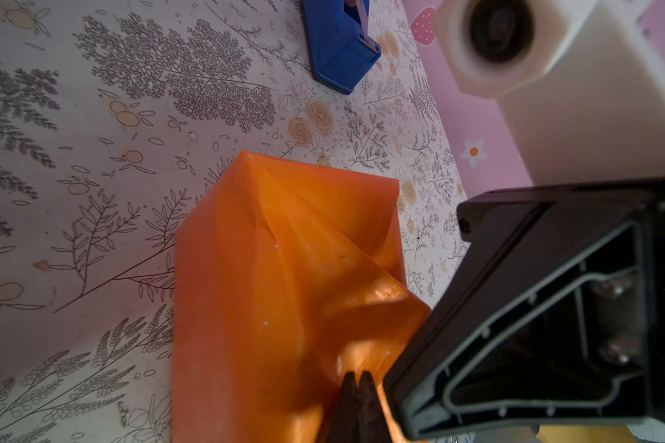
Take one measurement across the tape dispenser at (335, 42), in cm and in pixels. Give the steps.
Real span ≈ 7.4 cm
Edge pixels: (308, 47), (370, 37)
Span in pixels = √((370 - 308)² + (47 - 37)²) = 63 px
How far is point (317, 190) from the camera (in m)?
0.103
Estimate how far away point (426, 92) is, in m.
0.549
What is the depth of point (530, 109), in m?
0.093
